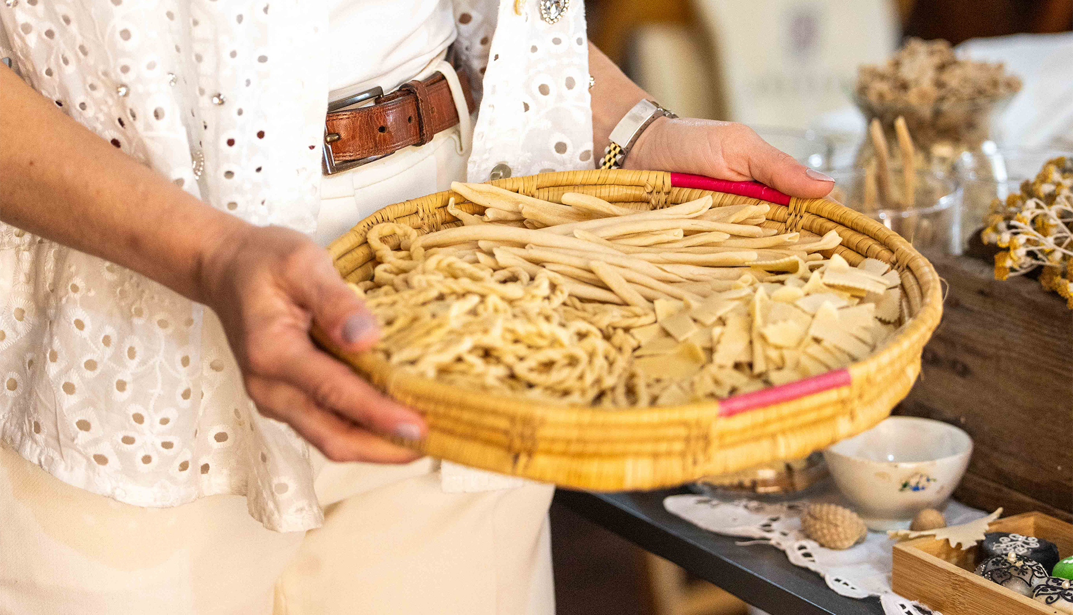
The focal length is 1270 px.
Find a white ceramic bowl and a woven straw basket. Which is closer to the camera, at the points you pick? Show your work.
White ceramic bowl: at (899, 468), depth ≈ 95.9 cm
Woven straw basket: at (658, 428), depth ≈ 65.8 cm
Comparison: 65.8 < 95.9
Closer to the camera: woven straw basket
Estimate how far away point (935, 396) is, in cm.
106.6
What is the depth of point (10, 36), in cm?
78.1
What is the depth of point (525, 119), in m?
0.950
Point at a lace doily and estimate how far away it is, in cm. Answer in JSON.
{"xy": [805, 552], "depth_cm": 95.9}
